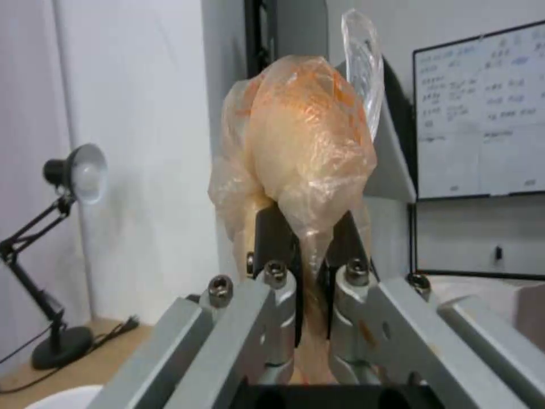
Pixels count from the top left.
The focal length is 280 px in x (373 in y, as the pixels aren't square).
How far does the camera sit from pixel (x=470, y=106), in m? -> About 2.24 meters
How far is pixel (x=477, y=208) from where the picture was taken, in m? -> About 2.39 meters
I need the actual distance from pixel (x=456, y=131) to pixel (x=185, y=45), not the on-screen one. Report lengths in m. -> About 2.36 meters
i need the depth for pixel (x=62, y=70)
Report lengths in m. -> About 0.91 meters
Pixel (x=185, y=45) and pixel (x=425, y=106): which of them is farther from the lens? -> Pixel (x=425, y=106)
